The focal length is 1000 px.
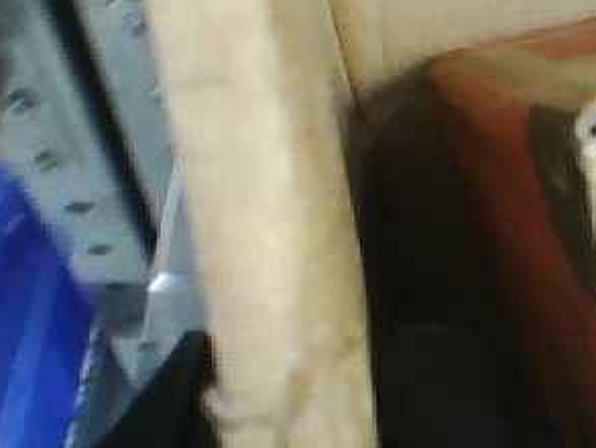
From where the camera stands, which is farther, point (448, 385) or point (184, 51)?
point (448, 385)

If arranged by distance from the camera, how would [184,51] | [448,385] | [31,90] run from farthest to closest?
[31,90], [448,385], [184,51]

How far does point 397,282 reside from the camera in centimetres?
21.2

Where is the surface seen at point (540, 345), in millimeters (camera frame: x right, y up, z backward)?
(28, -14, -121)

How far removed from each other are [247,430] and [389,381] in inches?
0.97

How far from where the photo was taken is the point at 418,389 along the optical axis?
0.09 metres

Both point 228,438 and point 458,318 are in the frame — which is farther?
point 458,318

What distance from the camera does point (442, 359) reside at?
9.2 cm

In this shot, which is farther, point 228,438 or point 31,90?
point 31,90

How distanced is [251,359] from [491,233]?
0.11 m

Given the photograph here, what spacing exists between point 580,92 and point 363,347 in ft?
0.13

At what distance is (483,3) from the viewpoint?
23.1cm

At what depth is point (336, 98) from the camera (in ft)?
0.70

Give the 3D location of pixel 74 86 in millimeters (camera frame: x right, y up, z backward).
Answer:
(-99, 61, -445)

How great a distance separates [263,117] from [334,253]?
1.2 centimetres

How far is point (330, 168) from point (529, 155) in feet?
0.15

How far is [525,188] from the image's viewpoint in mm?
115

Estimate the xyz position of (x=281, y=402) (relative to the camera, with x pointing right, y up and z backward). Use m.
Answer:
(-0.001, -0.012, -0.068)

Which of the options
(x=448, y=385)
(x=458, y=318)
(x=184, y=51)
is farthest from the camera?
(x=458, y=318)

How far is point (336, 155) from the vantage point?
0.245 feet

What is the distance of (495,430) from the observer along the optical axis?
0.08 meters

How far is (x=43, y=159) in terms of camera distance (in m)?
0.49

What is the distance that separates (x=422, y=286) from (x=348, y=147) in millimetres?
33
